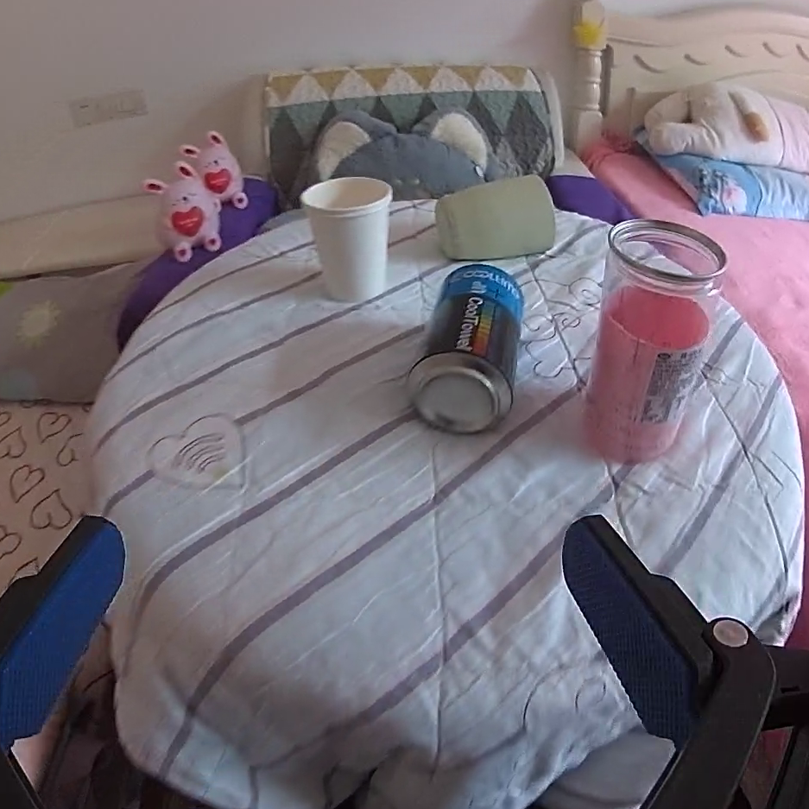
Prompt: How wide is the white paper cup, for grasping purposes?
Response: Around 59 mm across.

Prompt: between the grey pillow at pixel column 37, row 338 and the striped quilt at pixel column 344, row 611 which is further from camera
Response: The grey pillow is more distant.

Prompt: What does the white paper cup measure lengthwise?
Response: It's about 110 mm long.

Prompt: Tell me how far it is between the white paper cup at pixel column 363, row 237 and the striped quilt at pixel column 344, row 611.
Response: 283 mm

